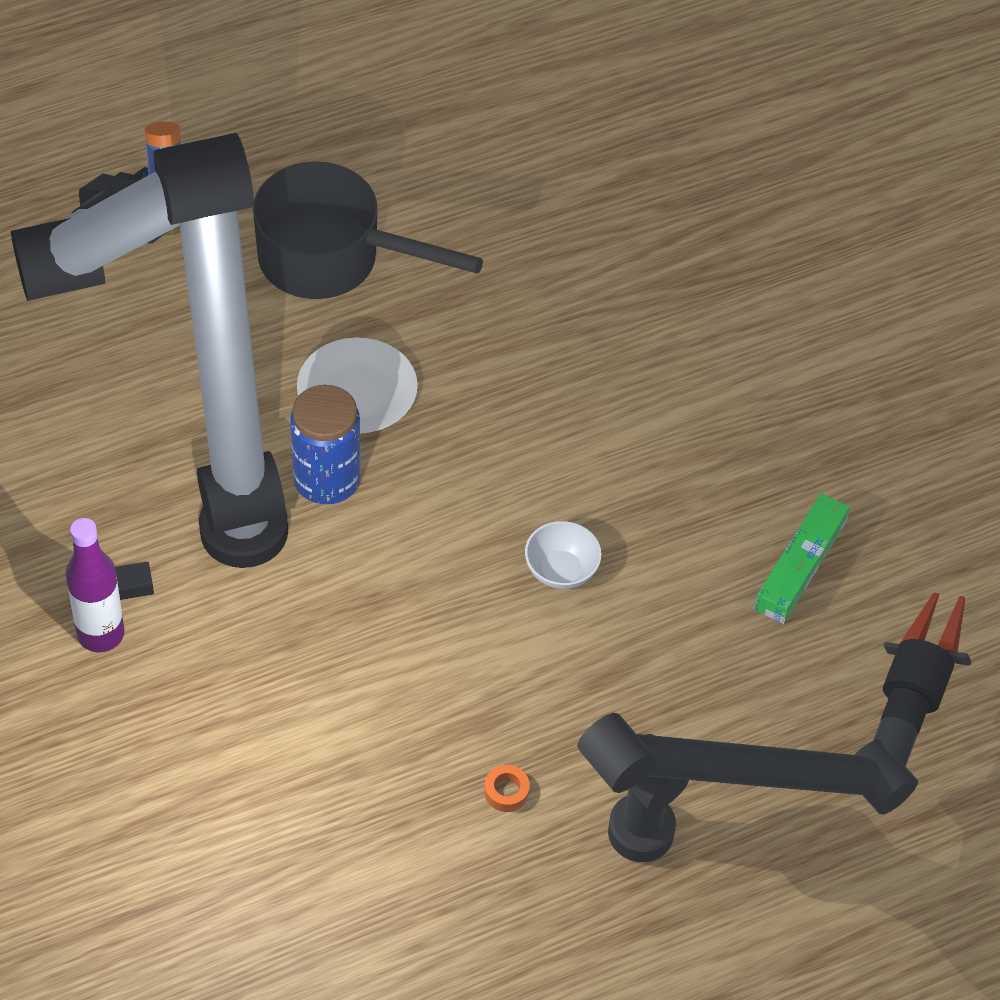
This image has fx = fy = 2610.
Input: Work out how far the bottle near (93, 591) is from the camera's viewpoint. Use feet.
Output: ~10.3 feet
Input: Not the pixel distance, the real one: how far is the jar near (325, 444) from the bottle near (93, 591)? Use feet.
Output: ~1.2 feet
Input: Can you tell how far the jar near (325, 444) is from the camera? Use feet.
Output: ~10.8 feet
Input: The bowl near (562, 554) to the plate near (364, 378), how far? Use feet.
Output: ~1.3 feet
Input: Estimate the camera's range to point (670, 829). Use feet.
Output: ~10.2 feet
